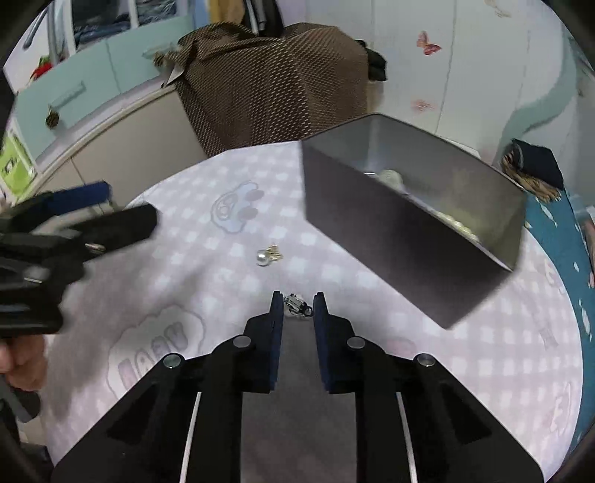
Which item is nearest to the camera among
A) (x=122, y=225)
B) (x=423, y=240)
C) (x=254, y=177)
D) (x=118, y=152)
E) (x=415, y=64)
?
(x=122, y=225)

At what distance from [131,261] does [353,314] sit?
0.195 meters

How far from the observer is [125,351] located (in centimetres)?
11.9

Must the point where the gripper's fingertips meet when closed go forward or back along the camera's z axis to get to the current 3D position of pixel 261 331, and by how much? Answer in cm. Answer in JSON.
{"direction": "back", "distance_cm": 4.9}

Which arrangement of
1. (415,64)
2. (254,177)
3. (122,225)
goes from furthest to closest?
(415,64) > (254,177) > (122,225)

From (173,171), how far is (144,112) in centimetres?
25.9

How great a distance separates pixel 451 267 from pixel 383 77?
1100 millimetres

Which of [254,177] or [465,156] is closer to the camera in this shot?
[465,156]

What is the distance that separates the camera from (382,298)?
0.138 metres

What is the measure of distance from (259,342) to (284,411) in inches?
2.42

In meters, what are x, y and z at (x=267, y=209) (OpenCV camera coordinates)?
(-0.026, -0.029, 0.198)

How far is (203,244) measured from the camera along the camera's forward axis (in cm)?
17.9

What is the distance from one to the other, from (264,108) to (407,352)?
2.022 ft

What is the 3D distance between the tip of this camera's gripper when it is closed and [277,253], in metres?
0.049

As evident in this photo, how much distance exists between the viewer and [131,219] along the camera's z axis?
8.4 cm

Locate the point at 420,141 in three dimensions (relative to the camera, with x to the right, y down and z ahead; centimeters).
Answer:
(10.0, -8.1, 15.3)

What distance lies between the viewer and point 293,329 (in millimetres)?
130

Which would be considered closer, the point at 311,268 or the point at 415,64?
the point at 311,268

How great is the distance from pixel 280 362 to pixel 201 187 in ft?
0.643

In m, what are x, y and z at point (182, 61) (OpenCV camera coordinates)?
(-0.380, -0.598, 0.510)

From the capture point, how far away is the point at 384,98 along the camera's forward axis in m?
0.979

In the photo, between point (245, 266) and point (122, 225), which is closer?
point (122, 225)

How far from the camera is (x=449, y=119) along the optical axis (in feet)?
2.846

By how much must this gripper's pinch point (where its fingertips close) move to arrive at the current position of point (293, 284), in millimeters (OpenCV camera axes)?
(-3, -8, 21)

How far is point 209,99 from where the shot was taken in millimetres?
606

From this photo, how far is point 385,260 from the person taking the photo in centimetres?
13.3

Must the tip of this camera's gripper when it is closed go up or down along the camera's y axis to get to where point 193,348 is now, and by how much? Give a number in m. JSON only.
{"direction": "down", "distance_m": 0.031}
